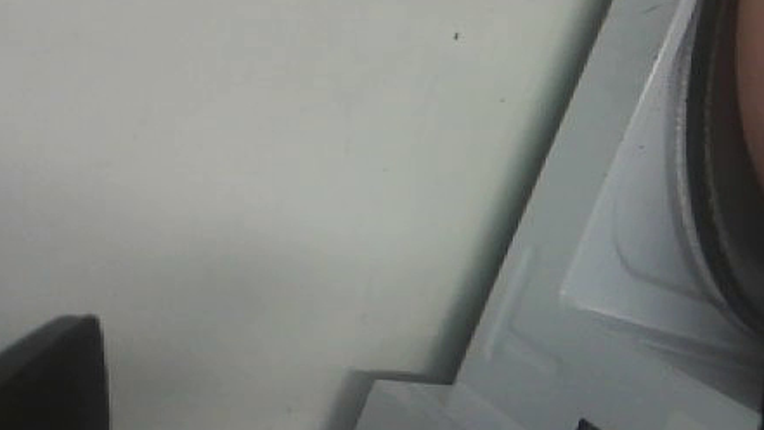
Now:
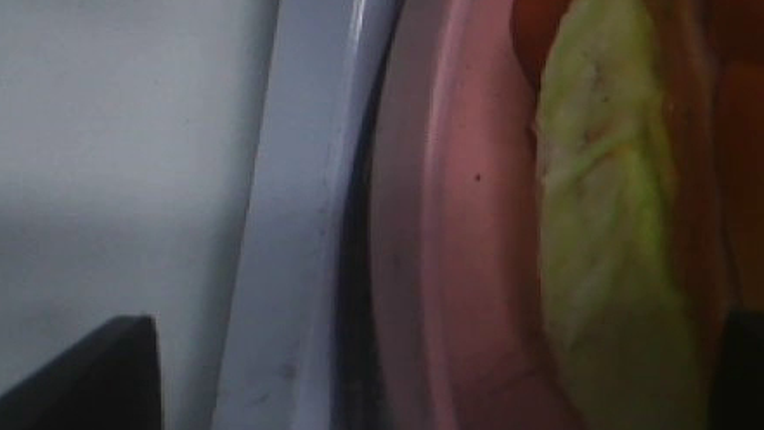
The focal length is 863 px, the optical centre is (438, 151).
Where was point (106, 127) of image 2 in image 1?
out of view
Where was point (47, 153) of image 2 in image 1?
out of view
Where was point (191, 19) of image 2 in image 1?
out of view
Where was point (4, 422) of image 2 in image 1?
on the gripper
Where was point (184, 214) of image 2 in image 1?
out of view
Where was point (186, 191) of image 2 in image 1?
out of view
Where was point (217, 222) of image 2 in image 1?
out of view
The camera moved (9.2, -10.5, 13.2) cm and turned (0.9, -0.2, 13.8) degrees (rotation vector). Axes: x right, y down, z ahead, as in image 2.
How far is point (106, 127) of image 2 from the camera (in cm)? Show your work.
Match in image 1: out of view, so can't triangulate
Depth by eye ~ 17.6 cm
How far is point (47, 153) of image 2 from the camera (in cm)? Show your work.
Match in image 1: out of view, so can't triangulate
Depth by eye ~ 16.9 cm
